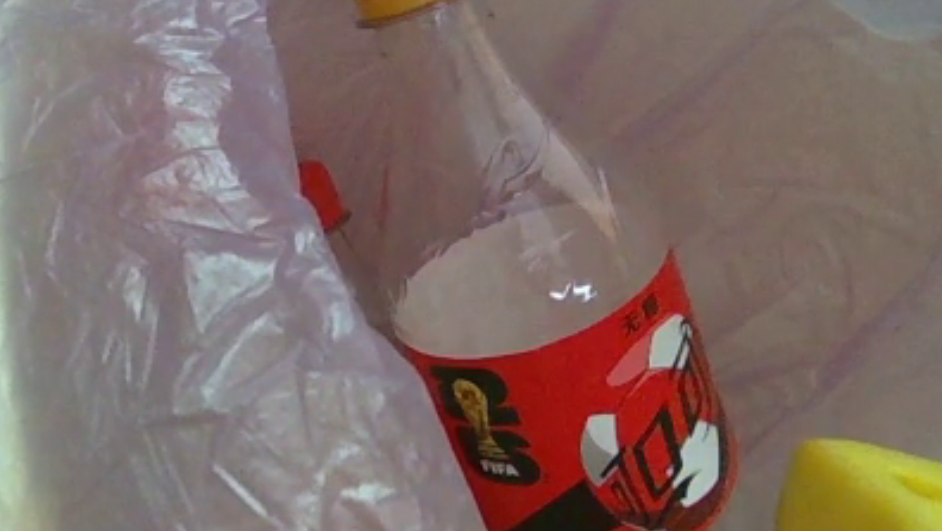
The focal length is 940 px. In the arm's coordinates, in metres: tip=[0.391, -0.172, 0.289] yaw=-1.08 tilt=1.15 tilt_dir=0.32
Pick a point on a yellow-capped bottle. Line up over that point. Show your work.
Yellow-capped bottle: pixel (529, 277)
Where the gripper would land: (385, 492)
Offset right in the image ≈ 0.060 m
Offset up in the image ≈ 0.074 m
Image right, in the arm's axes = (cos(yaw), sin(yaw)) = (cos(-1.08), sin(-1.08)) = (0.471, -0.882)
Image up, in the arm's axes = (-sin(yaw), cos(yaw)) = (0.882, 0.471)
Move = offset right × image right + offset up × image up = 0.060 × (0.471, -0.882) + 0.074 × (0.882, 0.471) = (0.094, -0.018) m
Target = tip + move = (0.391, -0.172) + (0.094, -0.018) = (0.485, -0.190) m
Length of the move = √(0.094² + (-0.018)²) = 0.096 m
Lined up already (within 0.02 m)? 0.096 ≥ 0.02, so no
